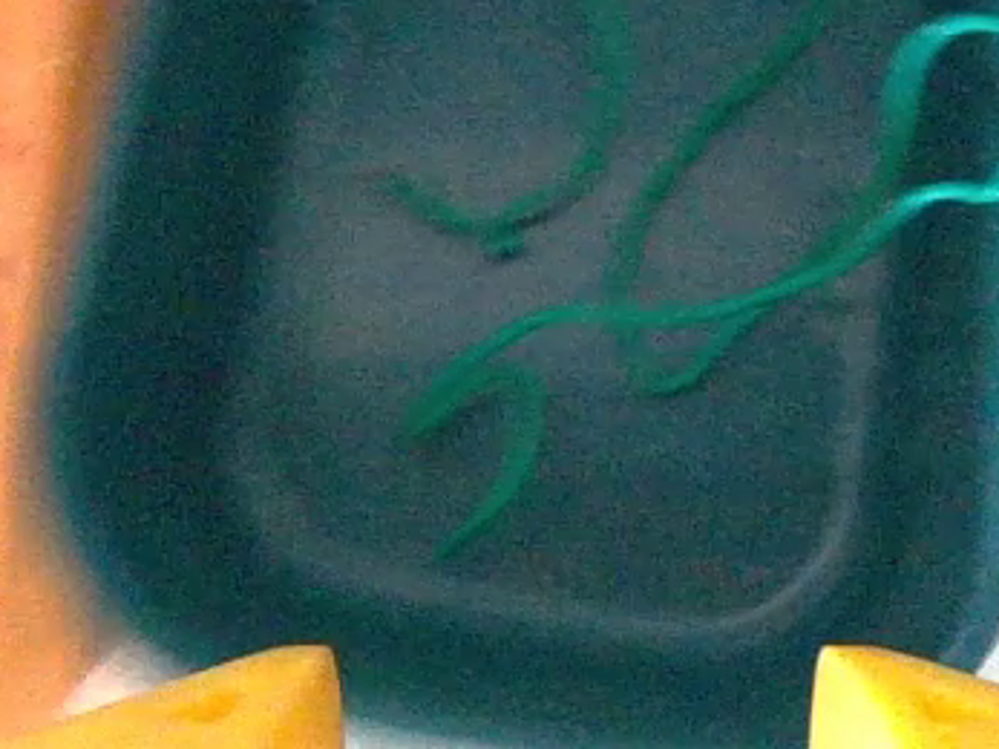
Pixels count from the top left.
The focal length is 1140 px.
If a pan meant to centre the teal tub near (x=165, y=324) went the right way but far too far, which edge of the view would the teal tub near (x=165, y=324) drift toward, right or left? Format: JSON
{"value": "right"}
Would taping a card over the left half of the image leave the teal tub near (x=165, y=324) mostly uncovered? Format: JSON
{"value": "no"}
